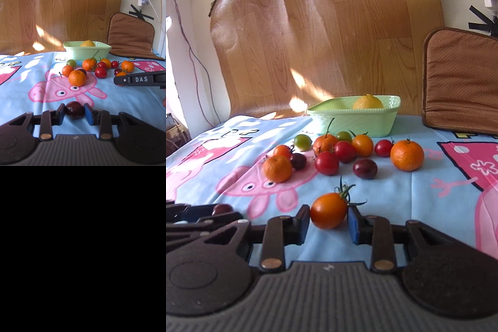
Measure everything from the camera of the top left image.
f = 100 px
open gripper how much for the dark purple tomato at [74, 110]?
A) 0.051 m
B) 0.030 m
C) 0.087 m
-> B)
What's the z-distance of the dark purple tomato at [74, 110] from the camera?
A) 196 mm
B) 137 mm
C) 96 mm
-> B)
